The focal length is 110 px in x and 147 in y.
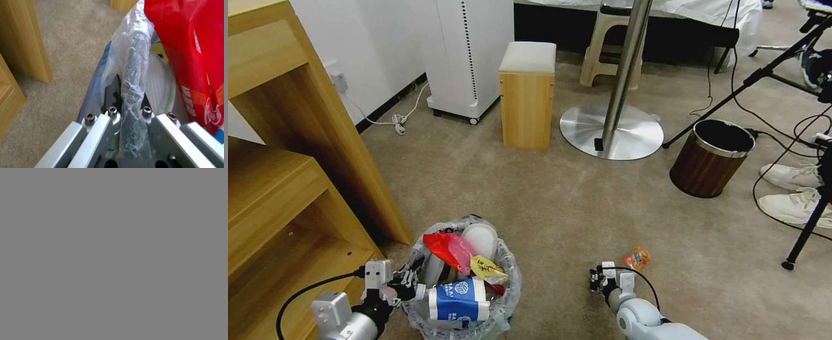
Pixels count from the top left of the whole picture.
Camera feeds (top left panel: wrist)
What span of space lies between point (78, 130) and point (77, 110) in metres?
0.41

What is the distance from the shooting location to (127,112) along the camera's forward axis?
0.09 metres

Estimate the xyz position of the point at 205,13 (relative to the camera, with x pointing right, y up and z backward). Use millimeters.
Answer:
(76, 43, -91)

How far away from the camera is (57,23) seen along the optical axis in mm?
708

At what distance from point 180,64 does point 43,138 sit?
44.4 cm

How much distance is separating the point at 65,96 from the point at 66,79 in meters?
0.07

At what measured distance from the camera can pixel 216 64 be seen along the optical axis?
108 millimetres

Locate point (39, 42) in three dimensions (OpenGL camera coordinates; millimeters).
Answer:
(-245, 108, -390)

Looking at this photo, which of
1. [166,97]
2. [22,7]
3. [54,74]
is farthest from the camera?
[54,74]

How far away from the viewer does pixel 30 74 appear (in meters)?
0.49

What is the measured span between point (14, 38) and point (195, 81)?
1.692 feet

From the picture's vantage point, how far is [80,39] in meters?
0.67

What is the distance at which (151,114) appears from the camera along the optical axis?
92mm

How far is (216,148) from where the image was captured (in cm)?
6.2

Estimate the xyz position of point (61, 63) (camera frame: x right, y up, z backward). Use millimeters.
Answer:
(-249, 76, -563)

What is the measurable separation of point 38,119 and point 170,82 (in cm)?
45.8

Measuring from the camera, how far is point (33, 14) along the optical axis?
33.5cm

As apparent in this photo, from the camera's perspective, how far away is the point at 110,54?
4.95 inches

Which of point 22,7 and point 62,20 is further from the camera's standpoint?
point 62,20

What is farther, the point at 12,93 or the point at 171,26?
the point at 12,93

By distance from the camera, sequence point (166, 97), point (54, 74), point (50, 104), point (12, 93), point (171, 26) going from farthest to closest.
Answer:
point (54, 74)
point (50, 104)
point (12, 93)
point (166, 97)
point (171, 26)

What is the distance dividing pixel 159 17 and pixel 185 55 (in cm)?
3.8

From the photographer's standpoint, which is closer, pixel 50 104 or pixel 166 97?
pixel 166 97
